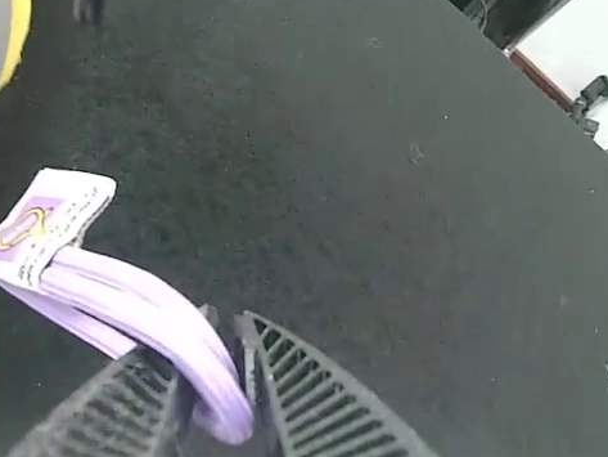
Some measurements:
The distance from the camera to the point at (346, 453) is 9.0 centimeters.
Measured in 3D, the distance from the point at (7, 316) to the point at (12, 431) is 4.4 centimeters.
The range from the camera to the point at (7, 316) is 22.5 centimeters.
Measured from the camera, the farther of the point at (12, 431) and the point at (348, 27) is the point at (348, 27).
